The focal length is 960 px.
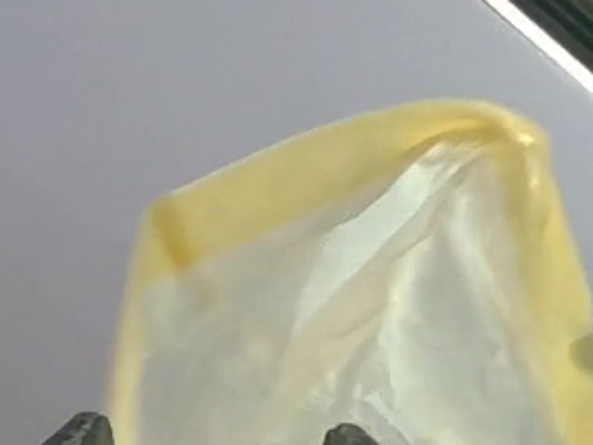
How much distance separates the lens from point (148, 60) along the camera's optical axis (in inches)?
36.81

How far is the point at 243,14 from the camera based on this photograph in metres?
0.94

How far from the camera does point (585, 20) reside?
3477 millimetres

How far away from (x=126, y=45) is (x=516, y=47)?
37.7 cm

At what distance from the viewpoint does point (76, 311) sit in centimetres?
93.4

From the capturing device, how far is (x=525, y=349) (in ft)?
1.15

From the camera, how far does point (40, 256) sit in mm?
932

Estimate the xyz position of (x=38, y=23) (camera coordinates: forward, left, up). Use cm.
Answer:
(92.8, 25.1, 19.2)

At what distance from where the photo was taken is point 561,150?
958mm

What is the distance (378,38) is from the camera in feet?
3.11

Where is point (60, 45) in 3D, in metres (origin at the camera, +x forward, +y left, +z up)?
(0.930, 0.230, 0.171)

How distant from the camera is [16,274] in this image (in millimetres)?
931

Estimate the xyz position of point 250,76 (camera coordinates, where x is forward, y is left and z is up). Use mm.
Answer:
(940, 47, 140)
